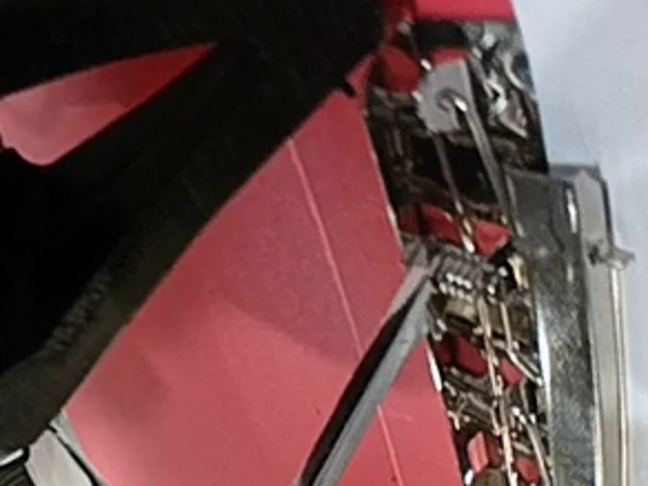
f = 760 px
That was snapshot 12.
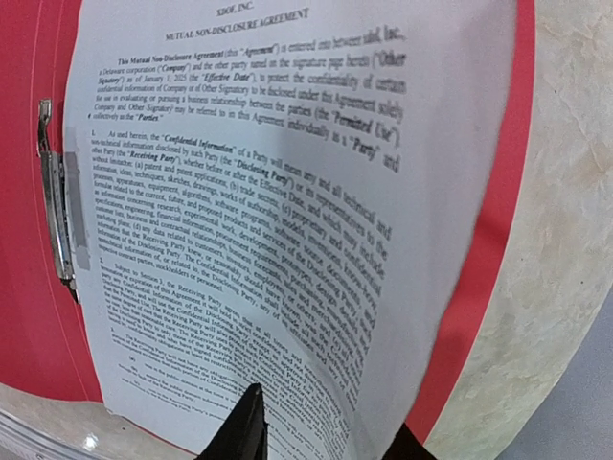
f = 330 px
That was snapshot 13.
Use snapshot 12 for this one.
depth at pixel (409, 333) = 10.8 cm.
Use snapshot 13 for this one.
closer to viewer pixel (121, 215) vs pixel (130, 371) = Pixel (121, 215).
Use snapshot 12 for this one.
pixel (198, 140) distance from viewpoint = 8.9 cm.
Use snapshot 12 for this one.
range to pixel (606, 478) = 10.2 cm.
